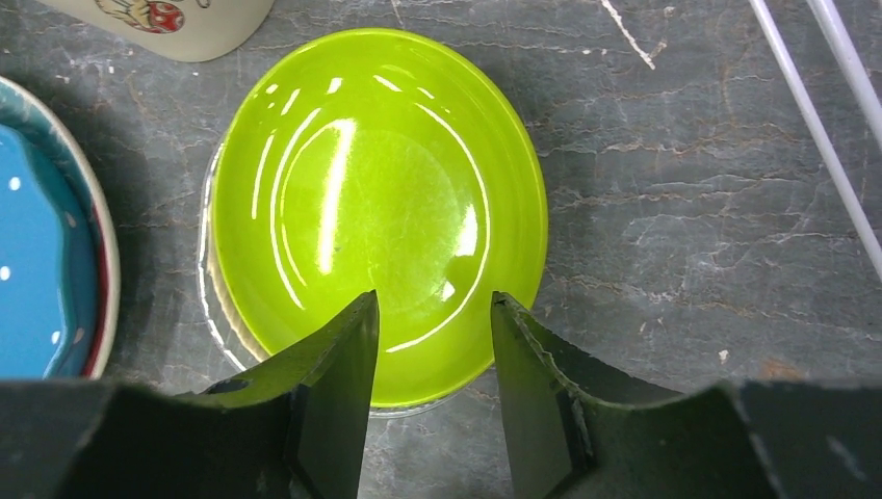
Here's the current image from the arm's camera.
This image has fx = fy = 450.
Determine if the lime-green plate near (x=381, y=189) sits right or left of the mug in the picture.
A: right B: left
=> A: right
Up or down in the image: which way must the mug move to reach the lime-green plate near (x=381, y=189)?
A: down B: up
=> A: down
